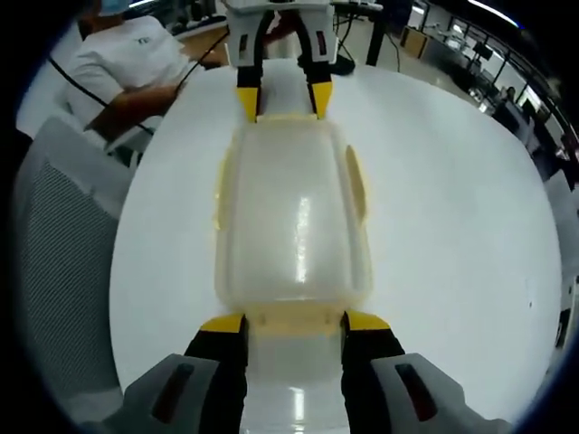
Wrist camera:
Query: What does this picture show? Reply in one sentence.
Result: A gripper with yellow-tipped fingers is at the near end of a translucent plastic container on a white table, with a similar gripper at the far end.
Query: I'd like the distance from the camera to the round white table at 452,208. (in centimetres) Return JSON.
Result: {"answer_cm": 15.5}
Query: What is the distance between the spot at 176,260 and the round white table at 452,208, measured point to point? (in centimetres) Return JSON.
Result: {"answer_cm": 27.8}
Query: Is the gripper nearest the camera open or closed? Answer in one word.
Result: Open
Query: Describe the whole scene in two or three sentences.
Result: A translucent, pale plastic container sits on a rounded white table, with black and yellow gripper fingers at both its near and far ends. A person in a white shirt sits at the upper left, and a grey chair is on the left side. The background looks like a bright indoor workspace with desks and equipment.
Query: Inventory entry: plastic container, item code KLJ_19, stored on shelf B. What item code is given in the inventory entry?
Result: KLJ_19
